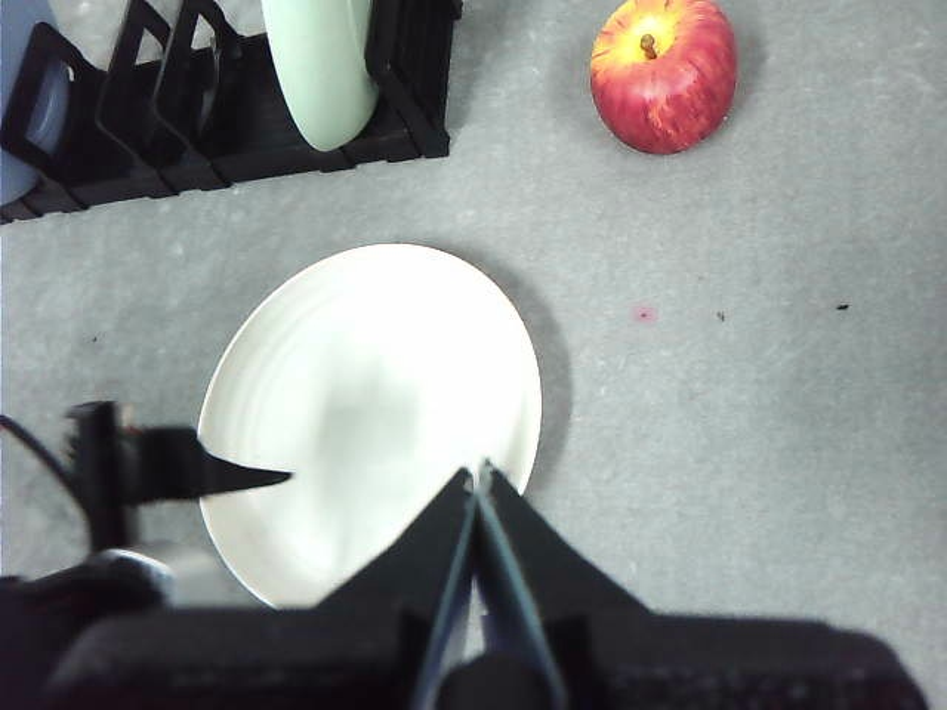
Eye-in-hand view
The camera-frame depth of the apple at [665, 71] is 31.2 cm.
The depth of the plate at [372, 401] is 38.0 cm.
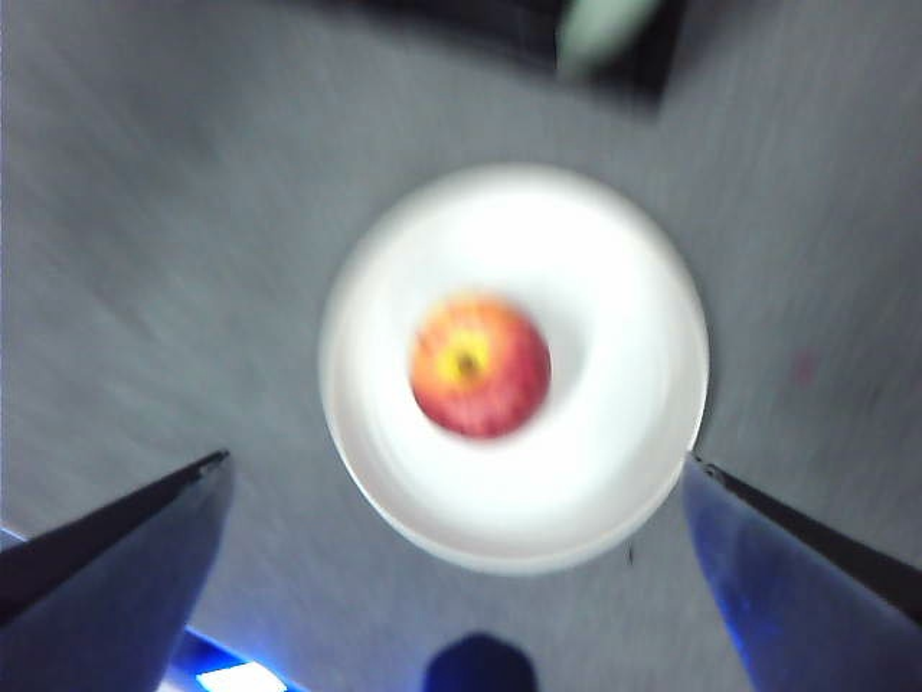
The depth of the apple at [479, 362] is 30.8 cm.
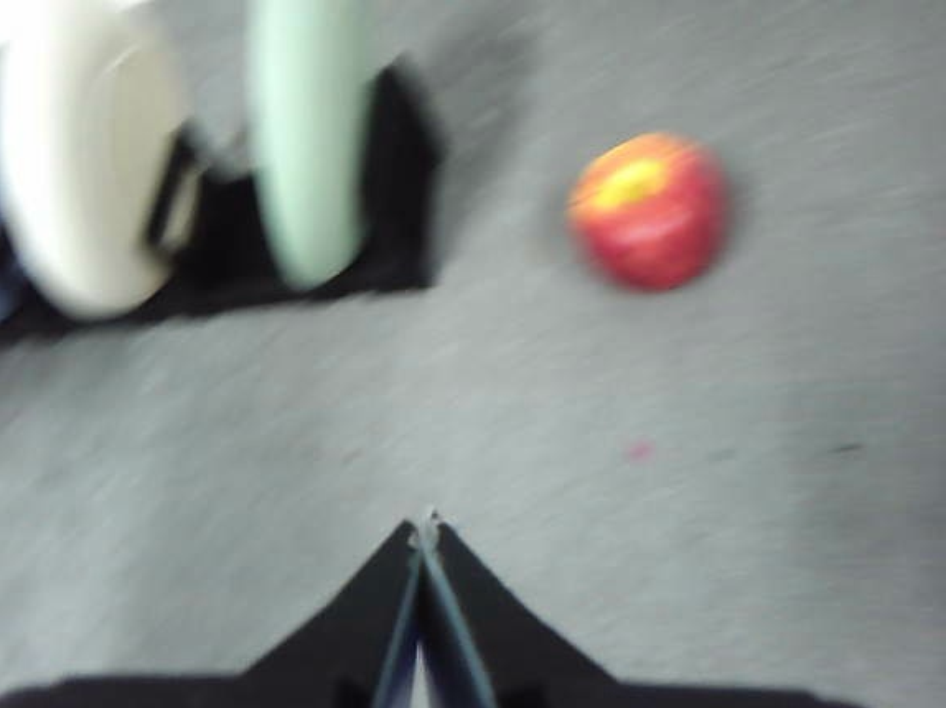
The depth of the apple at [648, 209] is 35.5 cm.
